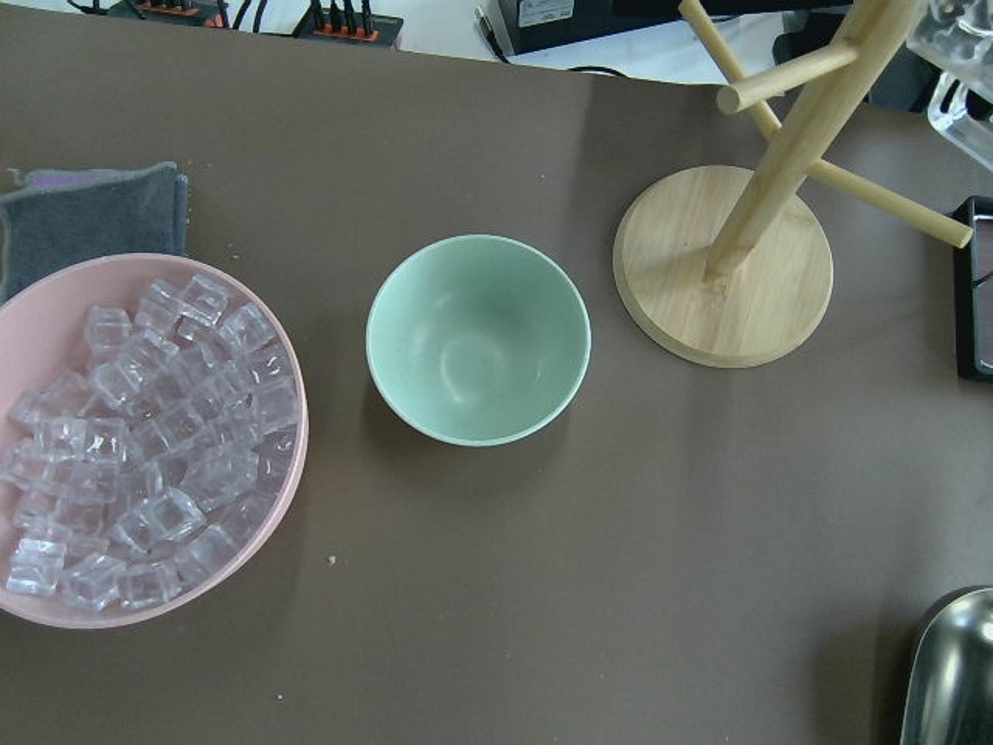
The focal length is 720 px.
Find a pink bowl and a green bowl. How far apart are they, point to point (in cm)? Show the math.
Pink bowl: pixel (42, 317), depth ≈ 41.0 cm
Green bowl: pixel (477, 332), depth ≈ 47.4 cm
Difference across the image ≈ 24.7 cm
Depth difference = 47.4 - 41.0 = 6.4 cm
Distance = √(difference across the image² + depth difference²) = √(24.7² + 6.4²) = 25.5 cm
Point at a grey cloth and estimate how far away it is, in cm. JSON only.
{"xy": [67, 218], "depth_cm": 50.7}
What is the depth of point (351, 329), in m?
0.491
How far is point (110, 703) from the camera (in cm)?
42.0
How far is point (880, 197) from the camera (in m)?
0.344
